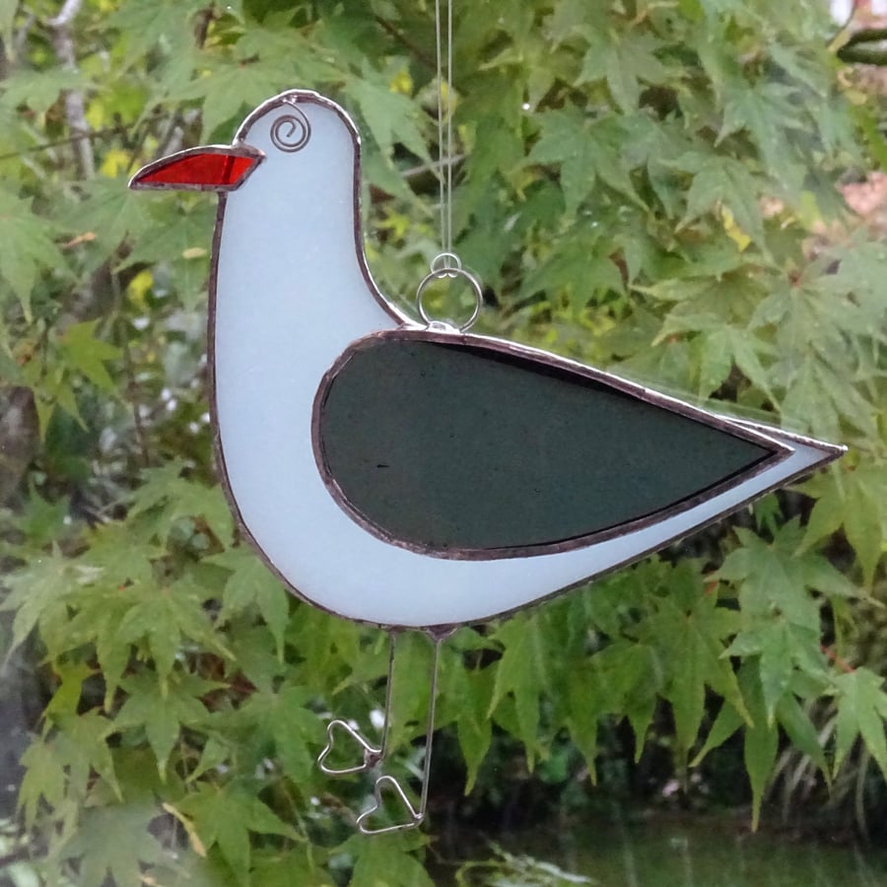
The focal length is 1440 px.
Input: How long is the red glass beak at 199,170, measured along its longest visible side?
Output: around 31 millimetres
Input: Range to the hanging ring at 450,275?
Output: The camera is 373 millimetres from the hanging ring at 450,275.
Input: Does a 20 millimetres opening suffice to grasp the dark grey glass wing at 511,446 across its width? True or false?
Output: False
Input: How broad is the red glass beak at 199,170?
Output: That'd be about 10 millimetres.
